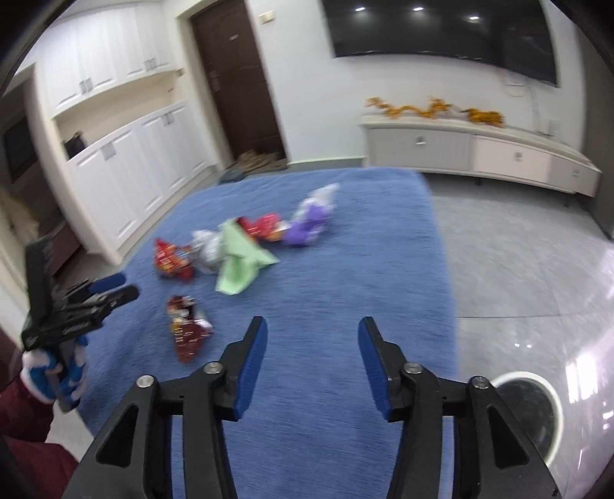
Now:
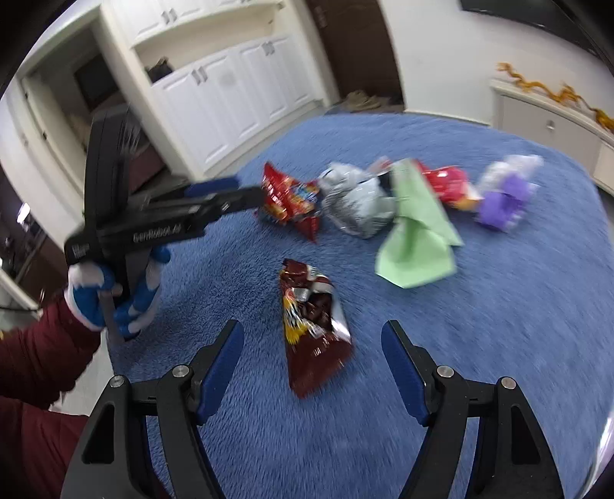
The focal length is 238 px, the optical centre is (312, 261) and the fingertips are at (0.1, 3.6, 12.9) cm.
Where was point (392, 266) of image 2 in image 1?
[230, 285]
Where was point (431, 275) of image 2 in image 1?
[246, 284]
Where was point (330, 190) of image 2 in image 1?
[195, 248]
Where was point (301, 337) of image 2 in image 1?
[184, 339]
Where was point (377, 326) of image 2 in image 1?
[226, 320]
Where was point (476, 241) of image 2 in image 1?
[289, 256]
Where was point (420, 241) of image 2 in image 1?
[240, 266]
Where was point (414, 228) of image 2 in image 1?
[238, 259]
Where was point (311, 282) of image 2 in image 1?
[185, 303]
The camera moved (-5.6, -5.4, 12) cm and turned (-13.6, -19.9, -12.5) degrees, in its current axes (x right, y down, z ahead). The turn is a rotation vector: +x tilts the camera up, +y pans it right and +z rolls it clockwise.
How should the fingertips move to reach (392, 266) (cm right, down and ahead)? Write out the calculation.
In image 1: (230, 285)
Lens distortion: too large to triangulate
Depth: about 15.8 cm
Right of the camera: about 5.5 cm
Down from the camera: about 0.3 cm
From the fingertips = (right, down, depth) - fingertips = (5.5, 0.3, 15.8) - (0.1, 3.6, 12.9) = (5.4, -3.3, 2.9) cm
Between the fingers? no
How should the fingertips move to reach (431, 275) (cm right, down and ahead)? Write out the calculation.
In image 1: (246, 284)
Lens distortion: too large to triangulate
Depth: about 13.7 cm
Right of the camera: about 7.5 cm
Down from the camera: about 0.9 cm
From the fingertips = (right, down, depth) - fingertips = (7.5, 0.9, 13.7) - (0.1, 3.6, 12.9) = (7.4, -2.7, 0.8) cm
Between the fingers? no
